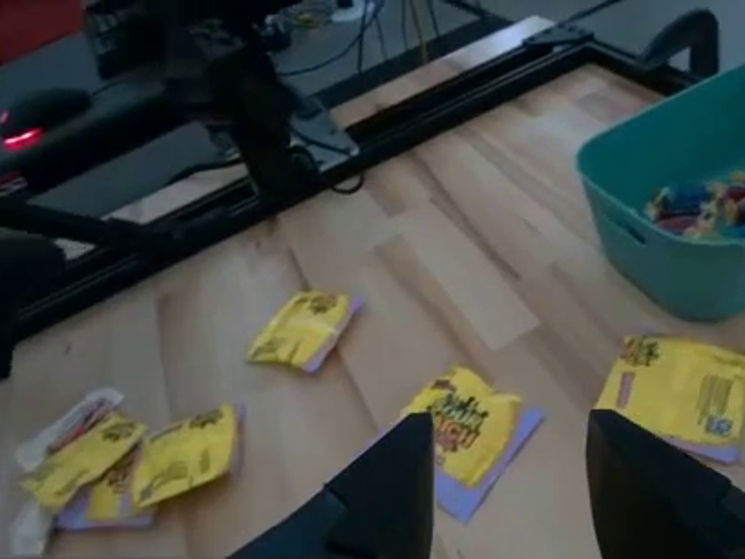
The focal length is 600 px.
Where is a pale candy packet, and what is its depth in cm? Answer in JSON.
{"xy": [190, 450], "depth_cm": 39.5}
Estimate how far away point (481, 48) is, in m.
0.752
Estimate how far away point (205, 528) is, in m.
0.372
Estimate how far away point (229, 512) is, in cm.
37.6
